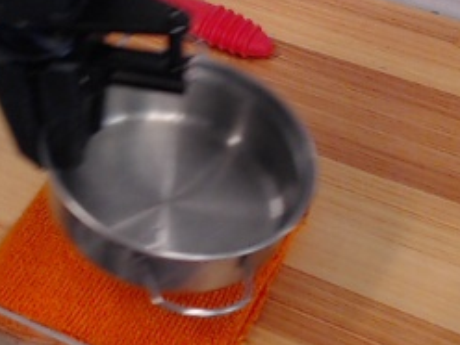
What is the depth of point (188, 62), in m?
0.372
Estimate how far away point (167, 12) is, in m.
0.363
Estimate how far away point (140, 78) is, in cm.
37.7
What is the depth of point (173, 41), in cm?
36.6
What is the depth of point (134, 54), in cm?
37.6
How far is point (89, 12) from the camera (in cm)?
36.4
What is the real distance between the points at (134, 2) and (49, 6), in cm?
2.8
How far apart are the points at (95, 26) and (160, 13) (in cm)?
2.1
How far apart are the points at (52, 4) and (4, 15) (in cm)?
1.9
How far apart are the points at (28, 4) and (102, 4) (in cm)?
2.4
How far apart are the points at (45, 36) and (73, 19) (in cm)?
2.7
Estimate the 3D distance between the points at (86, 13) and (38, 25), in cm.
1.6
